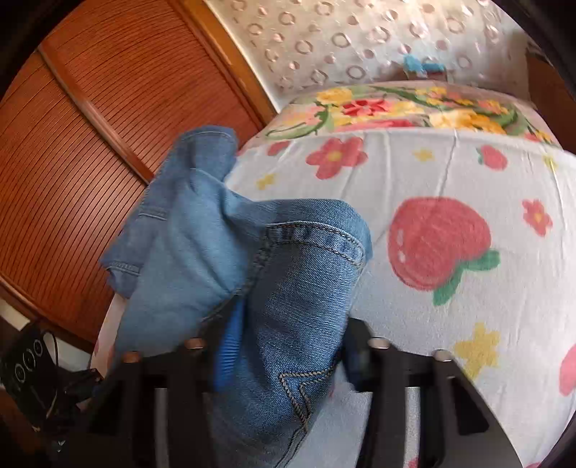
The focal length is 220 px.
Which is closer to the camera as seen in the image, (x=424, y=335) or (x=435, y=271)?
(x=424, y=335)

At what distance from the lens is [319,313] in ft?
0.293

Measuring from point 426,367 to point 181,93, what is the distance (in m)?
1.082

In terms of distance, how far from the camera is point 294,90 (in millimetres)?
1628

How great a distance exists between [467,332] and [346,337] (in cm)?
10.4

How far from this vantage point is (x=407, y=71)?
39.49 inches

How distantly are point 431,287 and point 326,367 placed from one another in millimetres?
112

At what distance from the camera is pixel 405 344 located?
126 mm

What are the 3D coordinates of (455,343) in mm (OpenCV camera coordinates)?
(115, 68, 108)

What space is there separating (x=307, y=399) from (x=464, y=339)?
0.118m

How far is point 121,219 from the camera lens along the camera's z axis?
2.127 feet

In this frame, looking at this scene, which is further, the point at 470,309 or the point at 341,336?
the point at 470,309

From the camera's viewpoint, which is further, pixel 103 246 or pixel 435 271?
pixel 103 246

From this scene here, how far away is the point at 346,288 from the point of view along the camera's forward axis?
0.097m

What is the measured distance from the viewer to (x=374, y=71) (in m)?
1.179

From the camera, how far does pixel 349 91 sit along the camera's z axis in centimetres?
94.0

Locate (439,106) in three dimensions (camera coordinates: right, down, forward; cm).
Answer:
(62.2, -56.2, 61.0)
